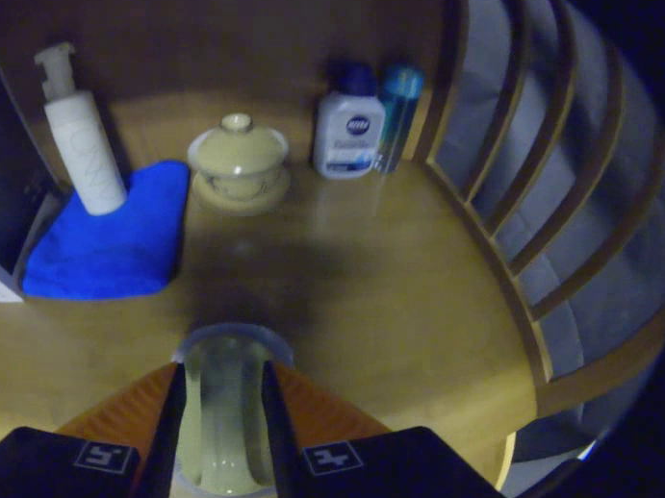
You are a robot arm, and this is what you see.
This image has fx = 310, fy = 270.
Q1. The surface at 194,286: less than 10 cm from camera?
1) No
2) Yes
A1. 1)

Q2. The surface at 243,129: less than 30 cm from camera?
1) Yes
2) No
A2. 1)

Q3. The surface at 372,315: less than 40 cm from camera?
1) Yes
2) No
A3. 1)

